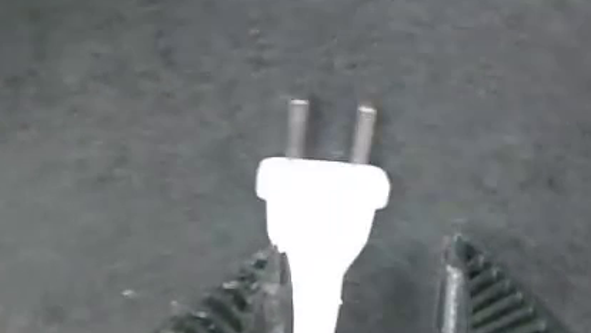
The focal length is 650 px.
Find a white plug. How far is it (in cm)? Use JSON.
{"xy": [323, 203], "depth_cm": 12.3}
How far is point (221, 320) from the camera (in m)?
0.104
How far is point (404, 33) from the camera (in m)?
0.121
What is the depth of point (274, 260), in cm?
12.0
